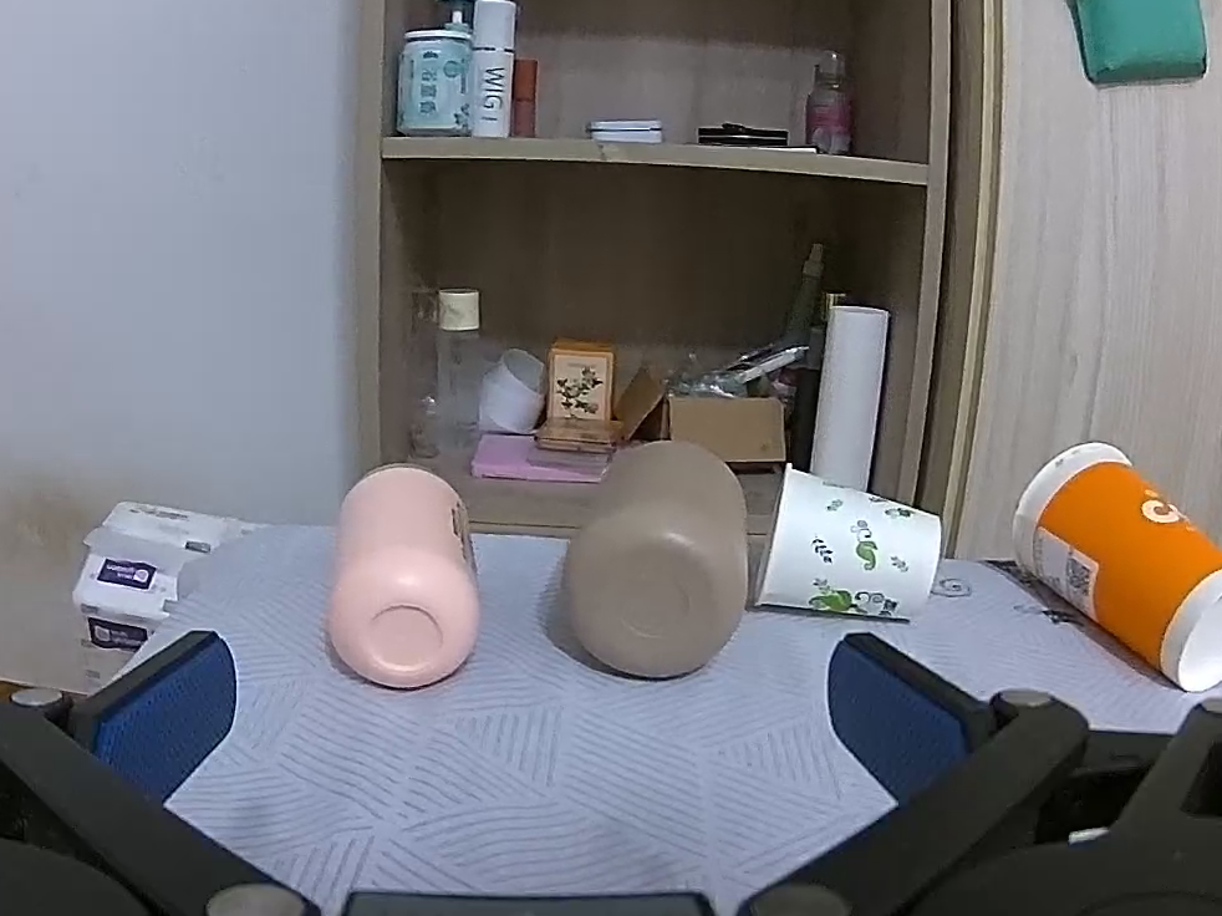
If you extend the line from the pink plastic tumbler at (x=402, y=574) through the taupe matte tumbler at (x=655, y=578) beyond the taupe matte tumbler at (x=655, y=578), does it keep heading right or left horizontally? Answer: right
From the camera's view, the space between the pink plastic tumbler at (x=402, y=574) and the taupe matte tumbler at (x=655, y=578) lies on which side of the taupe matte tumbler at (x=655, y=578), left or right? Answer: left
